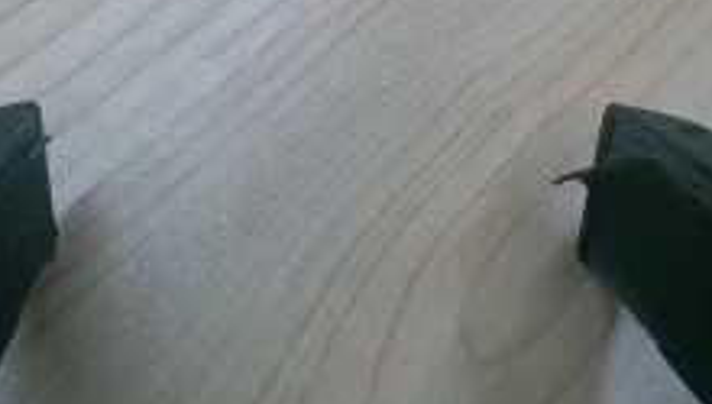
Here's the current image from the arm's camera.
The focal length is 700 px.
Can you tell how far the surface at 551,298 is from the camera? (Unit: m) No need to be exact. 0.12 m
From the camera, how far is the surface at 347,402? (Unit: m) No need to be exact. 0.11 m
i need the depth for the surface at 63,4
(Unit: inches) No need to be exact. 5 in
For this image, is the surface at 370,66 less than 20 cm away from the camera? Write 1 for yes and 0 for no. 1
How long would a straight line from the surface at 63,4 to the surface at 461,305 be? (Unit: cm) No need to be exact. 9 cm
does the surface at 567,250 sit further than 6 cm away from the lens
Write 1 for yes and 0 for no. 1
